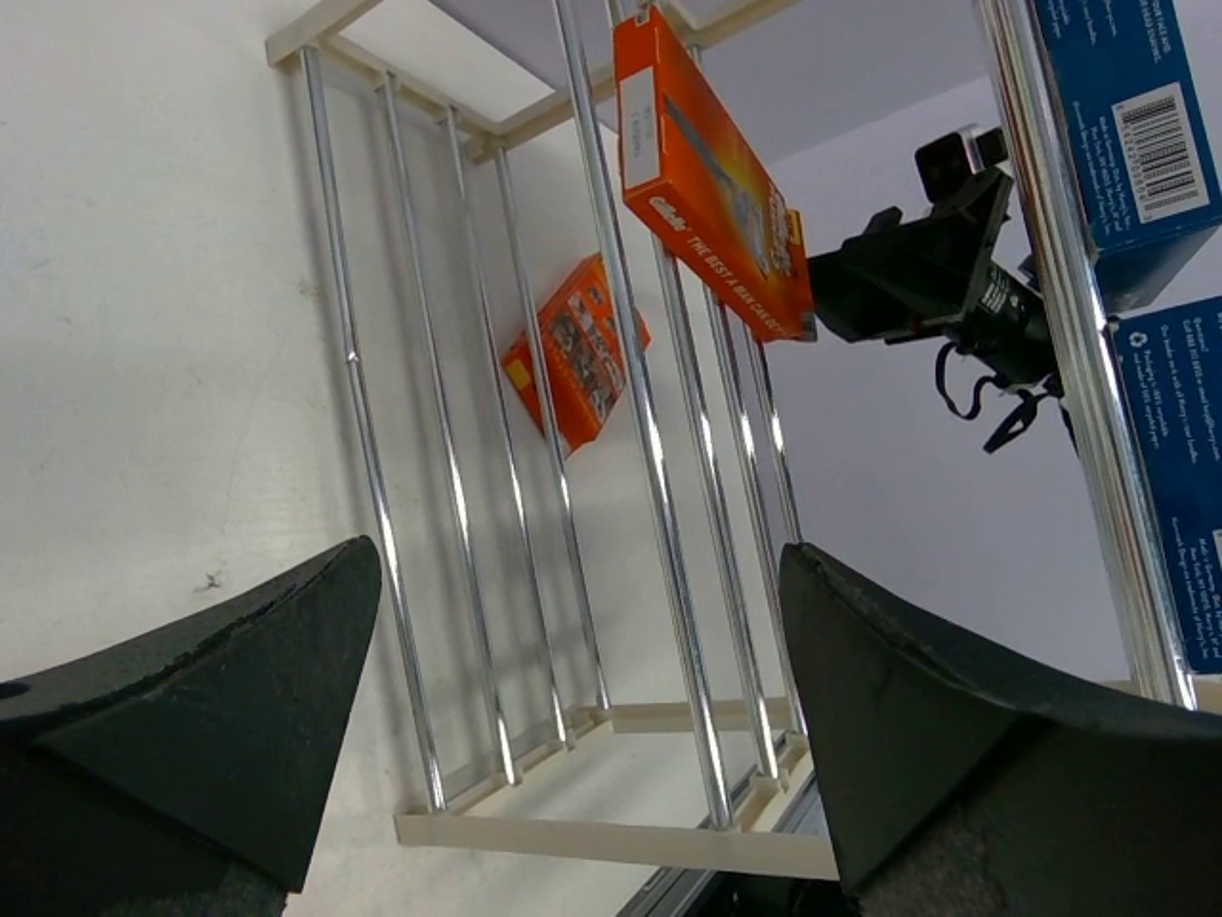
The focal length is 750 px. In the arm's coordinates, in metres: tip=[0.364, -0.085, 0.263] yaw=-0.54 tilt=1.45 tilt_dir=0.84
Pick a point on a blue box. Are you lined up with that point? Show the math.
Blue box: pixel (1169, 348)
Where the gripper would land, going straight down: (27, 671)
Offset right in the image ~ 0.129 m
Offset up in the image ~ 0.082 m
Image right, in the arm's axes = (cos(yaw), sin(yaw)) = (cos(-0.54), sin(-0.54)) = (0.858, -0.514)
Image up, in the arm's axes = (-sin(yaw), cos(yaw)) = (0.514, 0.858)
Move = offset right * image right + offset up * image up = 0.129 * (0.858, -0.514) + 0.082 * (0.514, 0.858) = (0.153, 0.004) m
Target = tip + move = (0.364, -0.085) + (0.153, 0.004) = (0.517, -0.081) m
Length of the move = sqrt(0.153**2 + 0.004**2) = 0.153 m
Lined up (within 0.02 m)? 0.153 >= 0.02, so no
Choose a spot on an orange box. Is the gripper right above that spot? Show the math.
Orange box: pixel (697, 186)
Where the gripper would land, going straight down: (27, 671)
Offset right in the image ~ 0.110 m
Offset up in the image ~ 0.210 m
Image right, in the arm's axes = (cos(yaw), sin(yaw)) = (cos(-0.54), sin(-0.54)) = (0.858, -0.514)
Image up, in the arm's axes = (-sin(yaw), cos(yaw)) = (0.514, 0.858)
Move = offset right * image right + offset up * image up = 0.110 * (0.858, -0.514) + 0.210 * (0.514, 0.858) = (0.202, 0.124) m
Target = tip + move = (0.364, -0.085) + (0.202, 0.124) = (0.566, 0.039) m
Length of the move = sqrt(0.202**2 + 0.124**2) = 0.237 m
Lined up (within 0.02 m)? 0.237 >= 0.02, so no
